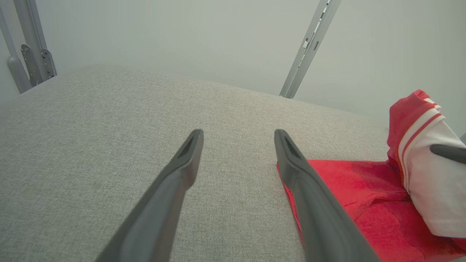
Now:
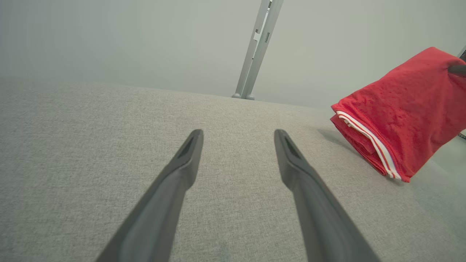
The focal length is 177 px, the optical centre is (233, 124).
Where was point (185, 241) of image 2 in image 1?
[260, 182]
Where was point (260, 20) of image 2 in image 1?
[311, 29]
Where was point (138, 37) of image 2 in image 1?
[204, 41]
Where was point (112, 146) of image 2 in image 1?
[204, 118]
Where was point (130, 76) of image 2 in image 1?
[192, 73]
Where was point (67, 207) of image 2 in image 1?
hidden
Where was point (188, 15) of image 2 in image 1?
[247, 24]
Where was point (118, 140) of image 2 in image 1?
[206, 115]
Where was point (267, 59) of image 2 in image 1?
[313, 65]
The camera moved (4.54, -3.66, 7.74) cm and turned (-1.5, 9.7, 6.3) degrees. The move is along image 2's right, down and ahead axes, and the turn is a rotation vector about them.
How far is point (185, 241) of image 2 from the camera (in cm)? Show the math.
In image 1: (260, 182)
Lens distortion: small
Without the rotation = (260, 182) rotated by (1.5, -9.7, -6.3) degrees = (236, 175)
Parallax in y = 175 - 241 = -66 px
Pixels from centre = 175 - 124 = 51 px
Depth = (focal length * move down - pixels from centre * move ahead) / parallax = (177 * (-3.66) - 51 * 7.74) / (-66) = (-647.82 - 394.74) / (-66) = -1042.56 / (-66) = 15.8 cm
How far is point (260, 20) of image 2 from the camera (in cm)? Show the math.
In image 1: (311, 29)
Lens distortion: small
Without the rotation = (311, 29) rotated by (1.5, -9.7, -6.3) degrees = (268, 22)
Parallax in x = 268 - 260 = 8 px, too small to triangulate
Depth by eye ≈ 62.3 cm
